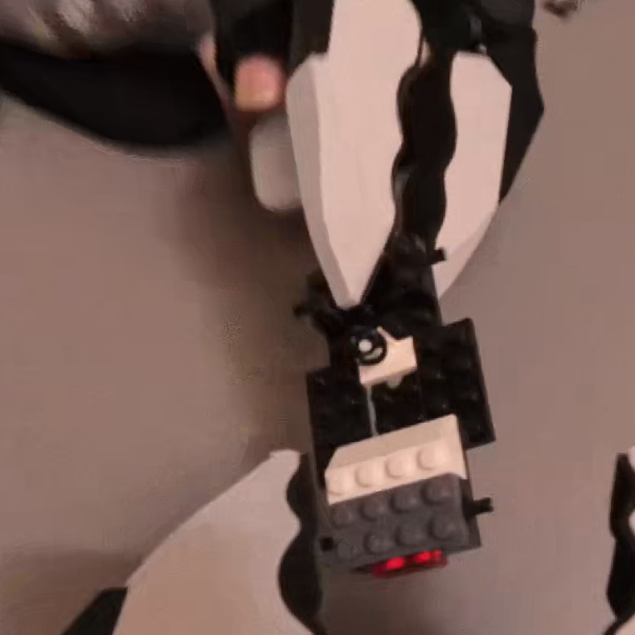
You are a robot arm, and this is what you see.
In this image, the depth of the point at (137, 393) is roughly 29 cm.
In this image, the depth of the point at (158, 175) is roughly 34 cm.
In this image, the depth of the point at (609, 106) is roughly 31 cm.
